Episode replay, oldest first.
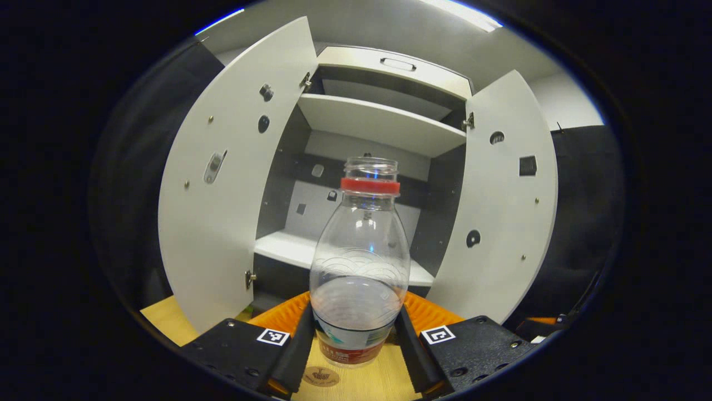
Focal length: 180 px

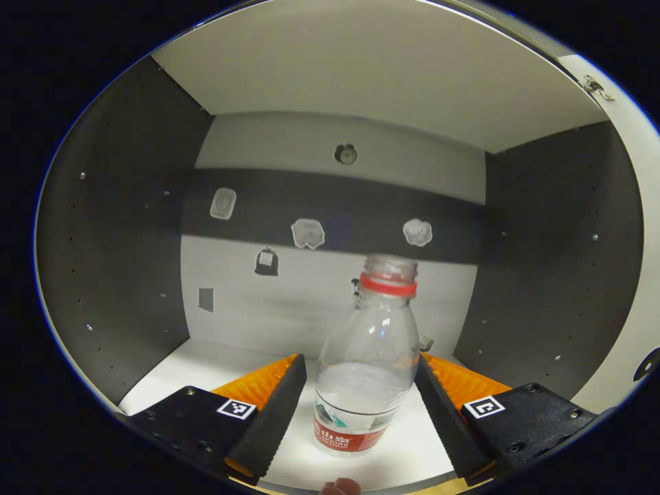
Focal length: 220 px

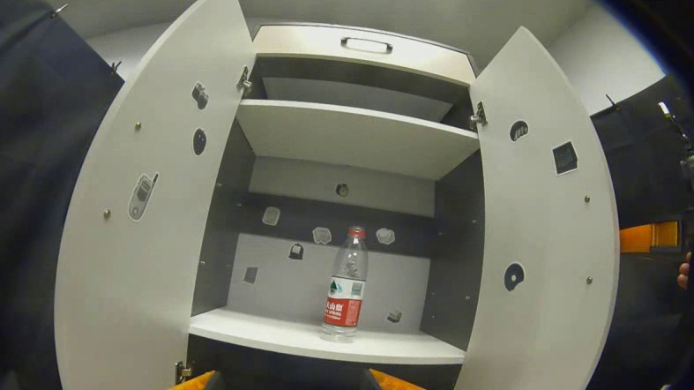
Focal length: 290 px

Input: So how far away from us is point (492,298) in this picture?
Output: 37.0 cm
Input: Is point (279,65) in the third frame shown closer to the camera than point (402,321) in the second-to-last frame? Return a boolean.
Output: False
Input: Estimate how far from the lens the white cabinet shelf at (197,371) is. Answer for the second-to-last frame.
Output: 22.8 cm
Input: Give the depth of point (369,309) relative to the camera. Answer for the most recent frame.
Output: 63.8 cm
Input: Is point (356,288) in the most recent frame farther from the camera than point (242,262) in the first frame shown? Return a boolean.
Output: True
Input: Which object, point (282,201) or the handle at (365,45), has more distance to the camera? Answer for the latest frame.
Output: Point (282,201)
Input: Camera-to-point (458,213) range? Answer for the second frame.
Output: 29.5 cm
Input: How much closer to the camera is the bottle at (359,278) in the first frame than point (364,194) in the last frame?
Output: 63.5 cm
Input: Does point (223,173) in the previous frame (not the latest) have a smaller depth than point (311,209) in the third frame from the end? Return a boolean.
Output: True
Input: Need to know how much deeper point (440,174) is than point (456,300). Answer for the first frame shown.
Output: 26.7 cm
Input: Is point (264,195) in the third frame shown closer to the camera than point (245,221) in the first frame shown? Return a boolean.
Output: False
